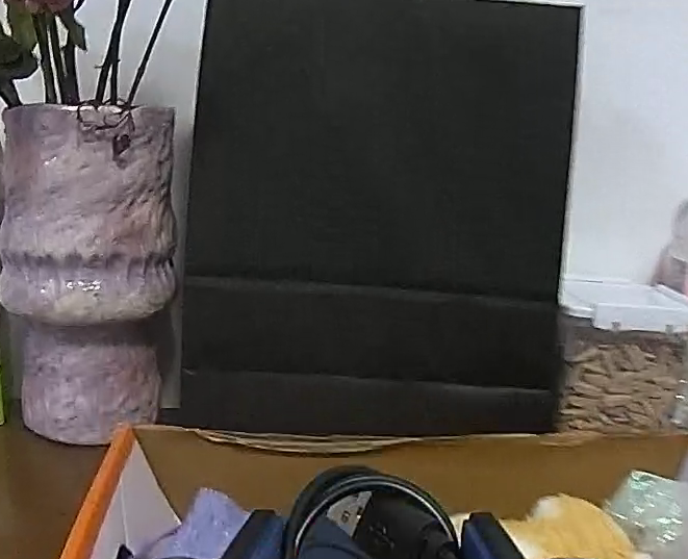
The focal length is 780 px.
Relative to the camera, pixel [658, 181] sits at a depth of 62.3 cm.
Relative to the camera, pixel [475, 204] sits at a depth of 51.2 cm.
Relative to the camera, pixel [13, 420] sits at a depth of 57.3 cm.
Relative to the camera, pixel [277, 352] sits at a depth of 52.8 cm.
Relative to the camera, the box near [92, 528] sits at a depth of 29.3 cm.
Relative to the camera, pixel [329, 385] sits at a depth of 53.0 cm.
